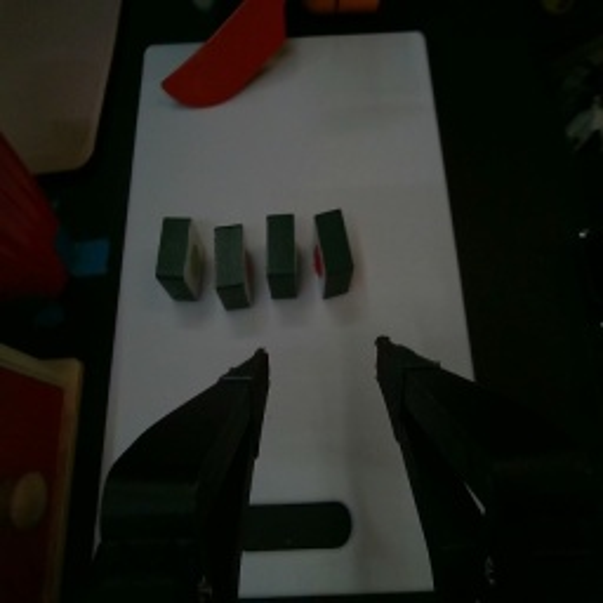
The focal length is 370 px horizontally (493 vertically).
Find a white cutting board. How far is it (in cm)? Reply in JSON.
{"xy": [349, 123], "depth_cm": 32.2}
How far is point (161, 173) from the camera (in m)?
0.308
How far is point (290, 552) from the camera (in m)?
0.242
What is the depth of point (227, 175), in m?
0.308
